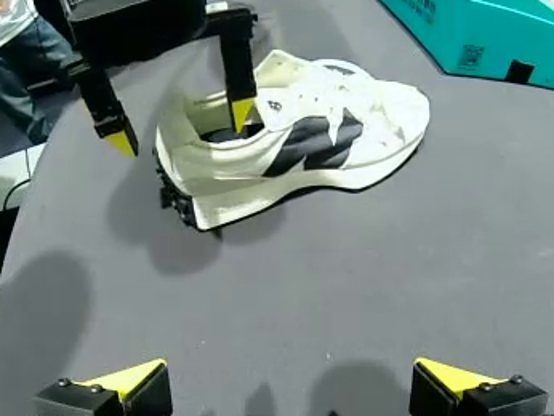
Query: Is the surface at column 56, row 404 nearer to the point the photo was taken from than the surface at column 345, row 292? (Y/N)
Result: Y.
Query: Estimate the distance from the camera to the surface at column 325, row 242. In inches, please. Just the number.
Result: 11.8
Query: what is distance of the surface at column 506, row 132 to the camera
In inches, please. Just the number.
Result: 15.2
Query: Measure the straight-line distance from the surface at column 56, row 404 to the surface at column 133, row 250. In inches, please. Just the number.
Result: 10.3
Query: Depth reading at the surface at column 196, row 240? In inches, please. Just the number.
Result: 12.1
